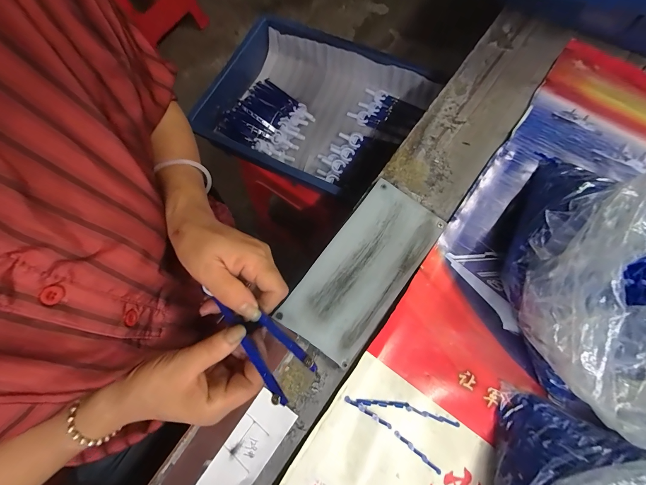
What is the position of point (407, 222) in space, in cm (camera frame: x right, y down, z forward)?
(9.6, -2.3, 33.0)

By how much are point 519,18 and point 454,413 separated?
0.52 meters

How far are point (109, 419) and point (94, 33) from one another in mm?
296

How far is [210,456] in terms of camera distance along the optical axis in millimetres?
280

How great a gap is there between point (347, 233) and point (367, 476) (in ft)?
0.78

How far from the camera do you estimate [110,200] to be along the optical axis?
20.9 centimetres

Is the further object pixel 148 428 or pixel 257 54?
pixel 257 54

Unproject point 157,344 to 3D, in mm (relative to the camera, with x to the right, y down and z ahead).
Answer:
(-156, 97, 274)

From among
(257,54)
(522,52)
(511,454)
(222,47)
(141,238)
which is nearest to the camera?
(141,238)

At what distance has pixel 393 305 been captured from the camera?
0.31 metres

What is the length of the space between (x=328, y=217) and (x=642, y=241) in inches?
17.10

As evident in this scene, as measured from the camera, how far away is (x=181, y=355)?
22.6 centimetres

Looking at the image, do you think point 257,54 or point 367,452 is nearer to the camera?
point 367,452

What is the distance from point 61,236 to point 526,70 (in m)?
0.53

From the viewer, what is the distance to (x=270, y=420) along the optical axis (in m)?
0.29

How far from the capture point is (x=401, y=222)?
0.33 m

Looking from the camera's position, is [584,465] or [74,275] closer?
[74,275]

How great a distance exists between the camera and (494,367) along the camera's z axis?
0.29 meters

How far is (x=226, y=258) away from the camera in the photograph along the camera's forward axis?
0.800 feet

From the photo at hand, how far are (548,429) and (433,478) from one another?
0.367 ft

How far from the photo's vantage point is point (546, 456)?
0.25 metres

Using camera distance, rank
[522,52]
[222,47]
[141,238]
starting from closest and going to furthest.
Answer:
[141,238] → [522,52] → [222,47]

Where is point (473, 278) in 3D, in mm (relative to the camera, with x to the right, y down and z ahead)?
(166, 40, 319)
